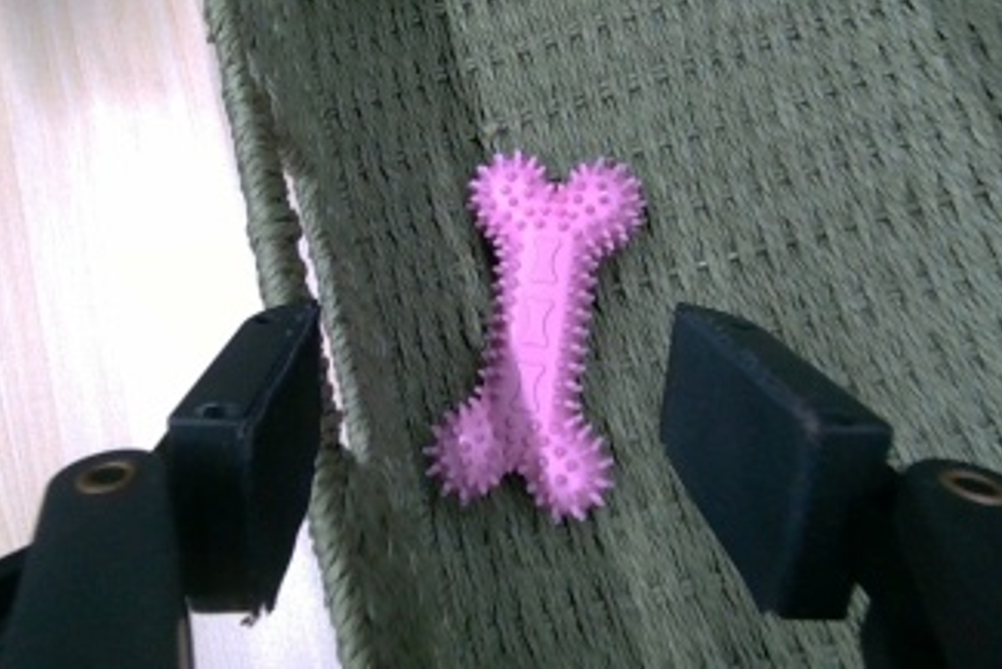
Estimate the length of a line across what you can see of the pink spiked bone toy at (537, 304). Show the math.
Real size ~ 9.4 cm
Edges: (517, 471), (553, 183)
Size in the image = sqrt((553 - 517)**2 + (471 - 183)**2) = 290 px
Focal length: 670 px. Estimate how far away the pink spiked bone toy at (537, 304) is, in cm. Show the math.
Depth = focal length * real size / size in the image = 670 * 9.4 / 290 = 21.7 cm
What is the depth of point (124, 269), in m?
0.276
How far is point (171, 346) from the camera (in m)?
0.266
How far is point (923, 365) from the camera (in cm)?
22.1
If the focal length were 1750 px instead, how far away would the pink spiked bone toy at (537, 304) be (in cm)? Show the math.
Depth = focal length * real size / size in the image = 1750 * 9.4 / 290 = 56.7 cm
